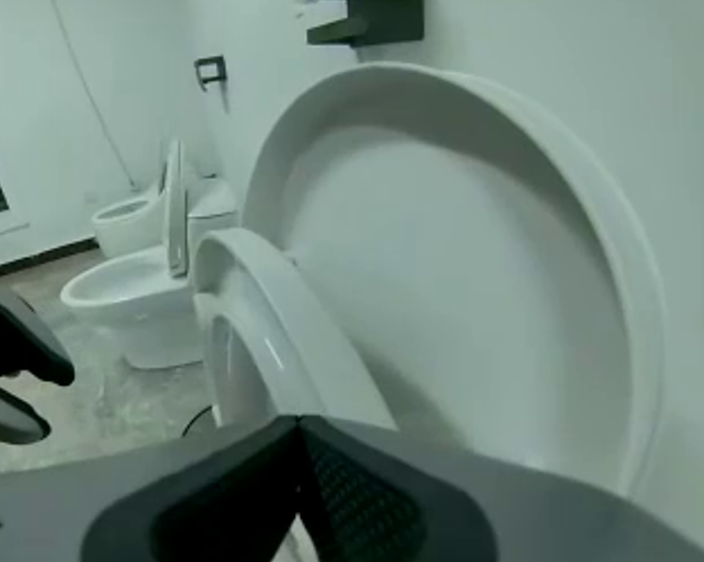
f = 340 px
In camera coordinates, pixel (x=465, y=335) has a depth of 18 centimetres.
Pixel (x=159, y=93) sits 194 centimetres from the camera.
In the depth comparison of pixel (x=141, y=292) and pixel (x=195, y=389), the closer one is pixel (x=141, y=292).
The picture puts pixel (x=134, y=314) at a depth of 107 centimetres.
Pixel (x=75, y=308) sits 97 centimetres from the camera.
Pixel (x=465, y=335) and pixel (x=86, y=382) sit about 159 centimetres from each other.
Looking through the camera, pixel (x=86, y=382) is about 117 centimetres away.
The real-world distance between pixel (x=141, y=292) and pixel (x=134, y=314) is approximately 10 centimetres.
